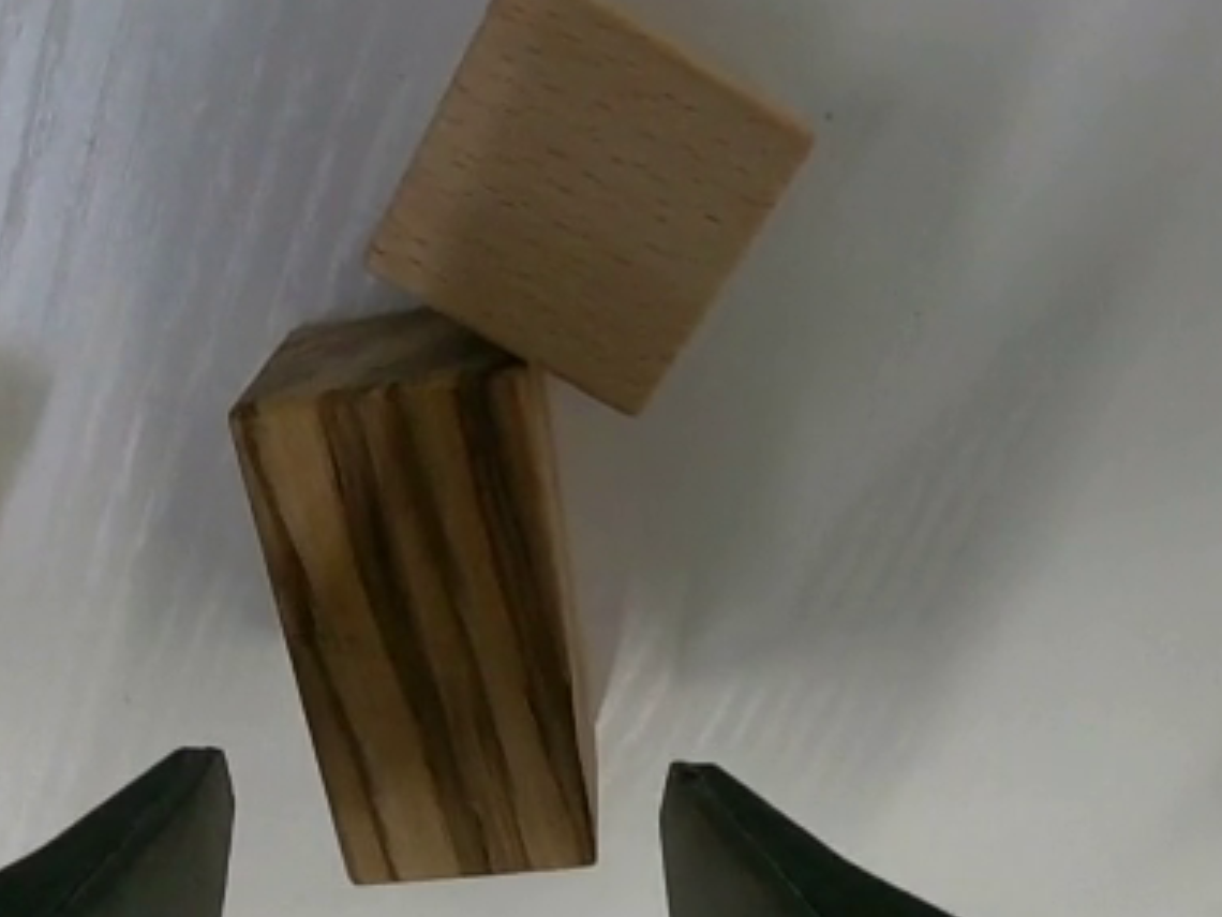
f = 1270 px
### Is a gripper opening of 1 cm too small to fit around the plain cube at (593, 181)?
[1] No
[2] Yes
[2] Yes

### What vertical direction in the picture is the dark-striped oblong block at (410, 600) from the plain cube at (593, 181), up or down?
[1] up
[2] down
[2] down

### Is it left or right that the dark-striped oblong block at (410, 600) needs to move in order to be horizontally centred in the image?
[1] right
[2] left
[1] right

